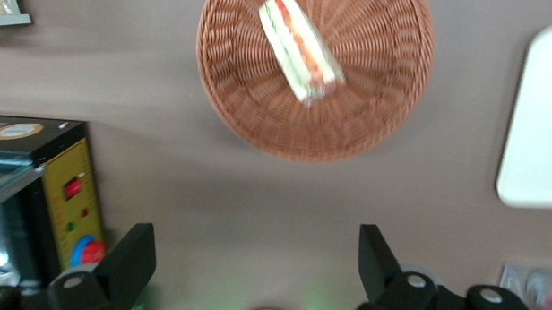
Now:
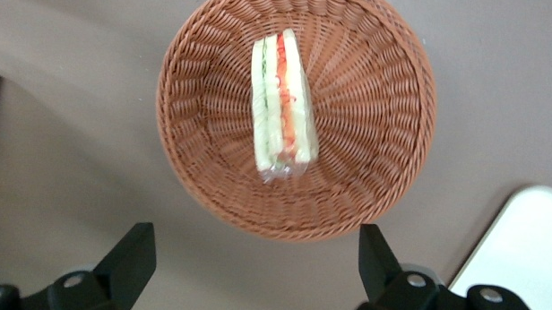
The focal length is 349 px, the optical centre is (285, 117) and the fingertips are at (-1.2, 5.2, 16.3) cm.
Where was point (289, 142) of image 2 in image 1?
[314, 70]
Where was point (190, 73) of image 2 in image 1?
[220, 56]
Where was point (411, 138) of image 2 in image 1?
[415, 32]
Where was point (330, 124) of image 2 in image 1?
[345, 50]
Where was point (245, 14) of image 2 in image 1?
out of view
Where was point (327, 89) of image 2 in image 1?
[331, 23]
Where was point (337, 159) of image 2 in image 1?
[363, 77]
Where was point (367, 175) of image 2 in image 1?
[394, 79]
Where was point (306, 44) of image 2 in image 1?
out of view
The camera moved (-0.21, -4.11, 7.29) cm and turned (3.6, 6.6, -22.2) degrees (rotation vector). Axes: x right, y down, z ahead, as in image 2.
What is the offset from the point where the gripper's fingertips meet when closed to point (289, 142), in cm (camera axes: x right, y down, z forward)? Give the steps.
Same point in image 1: (314, 70)
Lens distortion: small
Without the rotation = (314, 70) rotated by (-3.6, -6.6, 22.2) degrees = (286, 98)
Disparity in y = 98 − 142 = -44 px
Pixels from centre = 98 − 117 = -19 px
Depth = (focal length × move down − pixels from centre × move ahead) ÷ disparity = (349 × (-4.11) − (-19) × 7.29) ÷ (-44) = (-1434.39 − (-138.51)) ÷ (-44) = -1295.88 ÷ (-44) = 29.5 cm
Right of the camera = (x − centre x) × depth ÷ focal length = (289 − 285) × 29.5 ÷ 349 = 0.3 cm
Down from the camera = (y − centre y) × depth ÷ focal length = (142 − 117) × 29.5 ÷ 349 = 2.1 cm
Offset = (right, down, depth) − fingertips = (0.3, 2.1, 29.5) − (-1.2, 5.2, 16.3) = (1.5, -3.1, 13.2) cm
Between the fingers? no
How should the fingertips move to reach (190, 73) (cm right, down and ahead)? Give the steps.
Same point in image 1: (220, 56)
Lens distortion: small
Without the rotation = (220, 56) rotated by (-3.6, -6.6, 22.2) degrees = (204, 49)
Disparity in y = 49 − 73 = -24 px
Pixels from centre = 49 − 117 = -68 px
Depth = (focal length × move down − pixels from centre × move ahead) ÷ disparity = (349 × (-4.11) − (-68) × 7.29) ÷ (-24) = (-1434.39 − (-495.72)) ÷ (-24) = -938.67 ÷ (-24) = 39.1 cm
Right of the camera = (x − centre x) × depth ÷ focal length = (190 − 285) × 39.1 ÷ 349 = -10.6 cm
Down from the camera = (y − centre y) × depth ÷ focal length = (73 − 117) × 39.1 ÷ 349 = -4.9 cm
Offset = (right, down, depth) − fingertips = (-10.6, -4.9, 39.1) − (-1.2, 5.2, 16.3) = (-9.4, -10.1, 22.8) cm
Between the fingers? no
